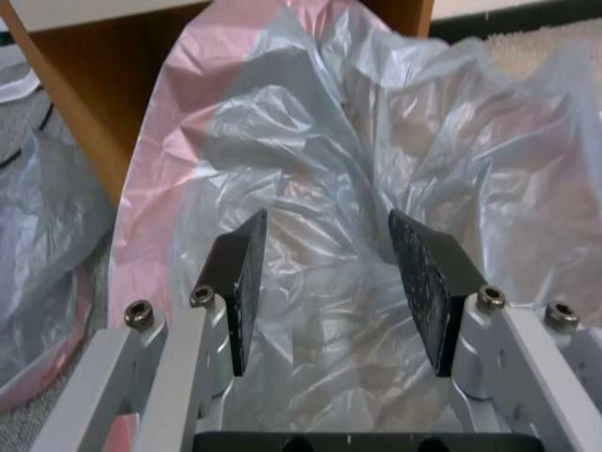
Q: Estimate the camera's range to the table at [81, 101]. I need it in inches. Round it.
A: About 13 in
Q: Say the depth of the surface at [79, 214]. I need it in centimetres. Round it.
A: About 42 cm
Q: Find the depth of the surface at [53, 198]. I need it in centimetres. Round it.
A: About 40 cm
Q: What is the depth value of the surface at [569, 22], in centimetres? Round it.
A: About 73 cm
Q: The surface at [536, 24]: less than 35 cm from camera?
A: Nope
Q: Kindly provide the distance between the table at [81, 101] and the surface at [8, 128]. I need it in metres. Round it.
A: About 0.51 m
